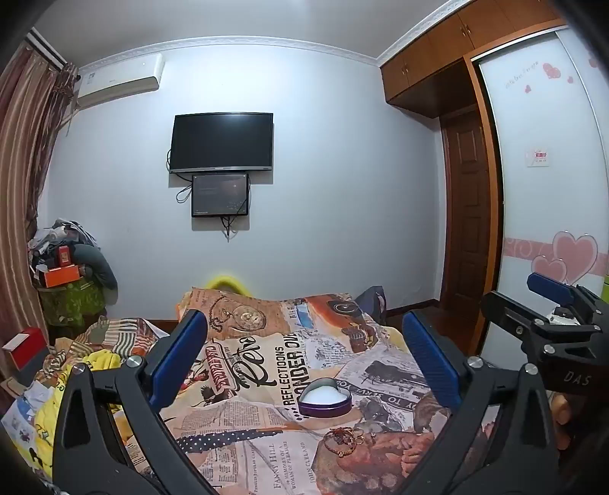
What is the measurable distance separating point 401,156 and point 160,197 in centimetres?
203.4

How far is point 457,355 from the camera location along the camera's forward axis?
0.07 m

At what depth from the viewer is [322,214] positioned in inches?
69.26

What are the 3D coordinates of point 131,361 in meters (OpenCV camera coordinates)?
(-0.065, 0.044, 0.062)

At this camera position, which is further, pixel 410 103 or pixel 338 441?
pixel 410 103

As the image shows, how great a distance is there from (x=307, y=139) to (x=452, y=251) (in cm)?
171.2

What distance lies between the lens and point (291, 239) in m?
1.71

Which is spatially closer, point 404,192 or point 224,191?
point 224,191

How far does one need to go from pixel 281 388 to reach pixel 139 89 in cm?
214.7

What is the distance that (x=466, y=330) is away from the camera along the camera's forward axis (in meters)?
1.61

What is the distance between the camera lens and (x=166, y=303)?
1483mm

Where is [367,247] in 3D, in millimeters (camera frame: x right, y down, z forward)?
(515, 17, 1906)

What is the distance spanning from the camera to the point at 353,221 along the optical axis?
1840mm

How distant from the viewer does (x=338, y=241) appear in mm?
1822

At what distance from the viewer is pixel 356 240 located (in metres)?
1.87

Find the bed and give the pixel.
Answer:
(267, 468)

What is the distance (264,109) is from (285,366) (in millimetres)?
1689

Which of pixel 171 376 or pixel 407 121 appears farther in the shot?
pixel 407 121
